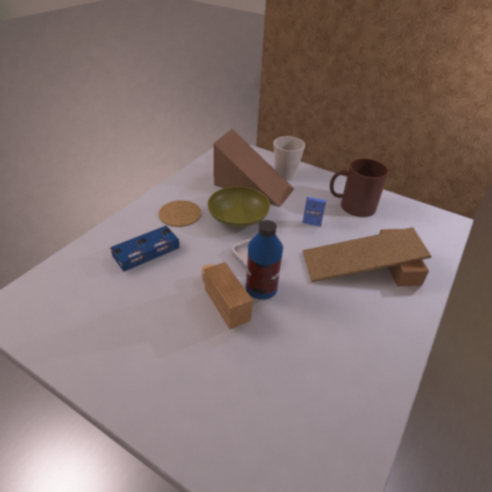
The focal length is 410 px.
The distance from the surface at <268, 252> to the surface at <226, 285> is 3.7 in.
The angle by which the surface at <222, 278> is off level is 0 degrees.
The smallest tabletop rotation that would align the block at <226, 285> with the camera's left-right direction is 61 degrees.
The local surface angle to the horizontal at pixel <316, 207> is 90 degrees.
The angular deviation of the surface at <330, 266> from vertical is 76 degrees.
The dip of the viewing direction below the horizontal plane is 42 degrees.
